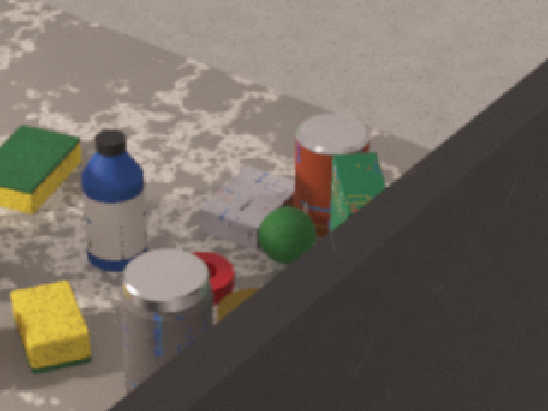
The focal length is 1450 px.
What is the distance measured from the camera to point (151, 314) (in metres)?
1.181

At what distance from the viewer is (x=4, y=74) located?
5.746 ft

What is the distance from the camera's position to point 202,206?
147.1cm

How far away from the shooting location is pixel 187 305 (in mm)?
1181

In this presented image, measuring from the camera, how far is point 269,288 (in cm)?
51.6

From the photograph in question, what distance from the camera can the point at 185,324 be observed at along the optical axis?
1186 millimetres

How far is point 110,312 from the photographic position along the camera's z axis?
137.2 cm
